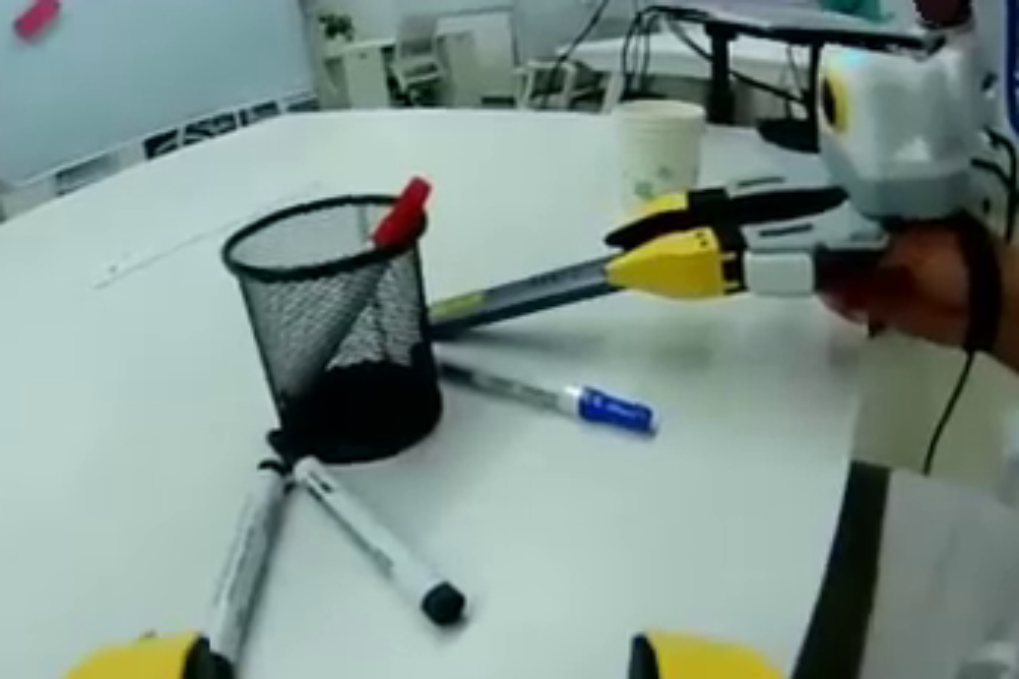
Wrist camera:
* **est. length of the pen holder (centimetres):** 13
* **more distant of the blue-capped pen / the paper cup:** paper cup
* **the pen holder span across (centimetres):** 7
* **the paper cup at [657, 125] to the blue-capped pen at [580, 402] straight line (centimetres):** 25
